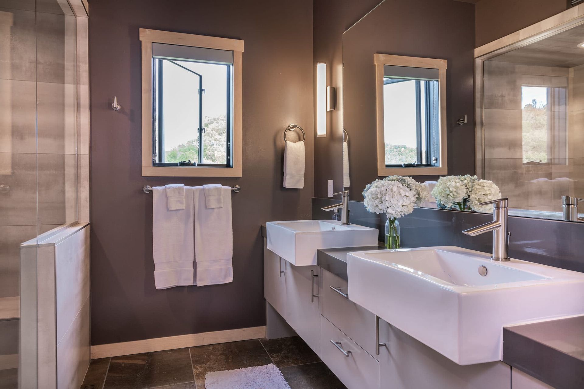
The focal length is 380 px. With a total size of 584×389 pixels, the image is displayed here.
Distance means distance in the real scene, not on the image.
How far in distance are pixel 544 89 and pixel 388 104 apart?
3.04 ft

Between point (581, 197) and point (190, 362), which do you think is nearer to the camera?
point (581, 197)

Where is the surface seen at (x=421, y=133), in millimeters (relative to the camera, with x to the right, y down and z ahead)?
(580, -272, 1711)

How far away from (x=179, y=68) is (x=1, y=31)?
1534 mm

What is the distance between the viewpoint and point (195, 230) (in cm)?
256

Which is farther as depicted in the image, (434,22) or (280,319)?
(280,319)

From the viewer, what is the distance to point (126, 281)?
2510 mm

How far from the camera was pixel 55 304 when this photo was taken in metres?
1.65

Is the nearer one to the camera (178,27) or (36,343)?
(36,343)

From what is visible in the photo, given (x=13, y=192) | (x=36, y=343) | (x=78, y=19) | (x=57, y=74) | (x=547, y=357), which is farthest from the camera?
(x=78, y=19)

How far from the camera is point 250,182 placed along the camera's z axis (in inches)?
109

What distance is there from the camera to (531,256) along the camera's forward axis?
3.84 feet

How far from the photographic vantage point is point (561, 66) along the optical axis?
1062mm

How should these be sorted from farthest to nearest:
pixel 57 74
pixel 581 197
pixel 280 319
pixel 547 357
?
1. pixel 280 319
2. pixel 57 74
3. pixel 581 197
4. pixel 547 357

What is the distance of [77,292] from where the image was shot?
6.77 feet

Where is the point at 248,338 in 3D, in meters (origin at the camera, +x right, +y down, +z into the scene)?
(-0.31, 1.05, 2.77)

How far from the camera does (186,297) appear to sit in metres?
2.63

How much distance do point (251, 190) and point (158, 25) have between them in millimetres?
1274

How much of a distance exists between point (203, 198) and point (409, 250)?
63.9 inches

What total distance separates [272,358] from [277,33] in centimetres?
228

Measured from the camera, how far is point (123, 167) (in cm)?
247

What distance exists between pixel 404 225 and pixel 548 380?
46.1 inches

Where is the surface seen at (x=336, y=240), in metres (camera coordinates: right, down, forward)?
(0.21, 0.22, 1.85)
